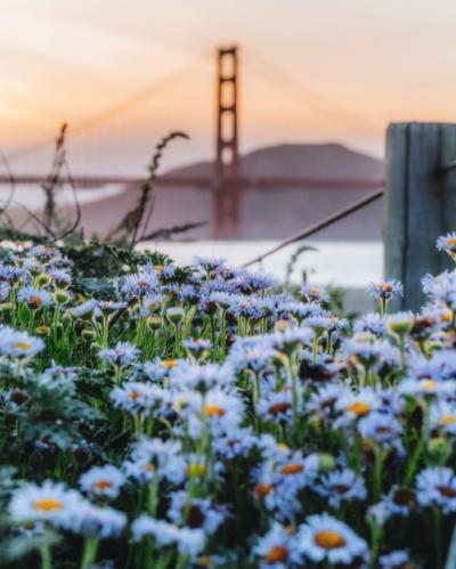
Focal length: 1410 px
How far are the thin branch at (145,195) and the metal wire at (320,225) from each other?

The vector from the thin branch at (145,195) to the metal wire at (320,225) has a length of 0.49 m.

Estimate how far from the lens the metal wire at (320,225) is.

Relative to the camera, the metal wire at (320,225) sits at a depth of 3.46 m.

